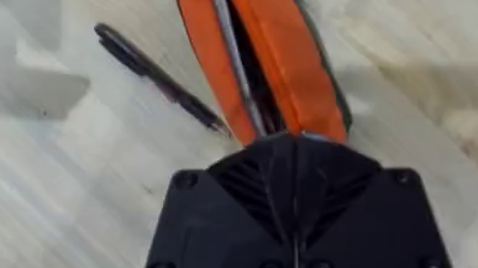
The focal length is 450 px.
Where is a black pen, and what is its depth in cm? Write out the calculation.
Location: (117, 45)
Edges: (95, 27), (225, 135)
Apparent size = √((225 − 95)² + (135 − 27)²) = 169 px
Actual size ≈ 14.0 cm
Depth = focal length × actual size / apparent size = 450 × 14.0 / 169 = 37.3 cm
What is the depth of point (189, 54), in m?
0.380
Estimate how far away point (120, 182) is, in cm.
39.4
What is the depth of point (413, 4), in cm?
36.1
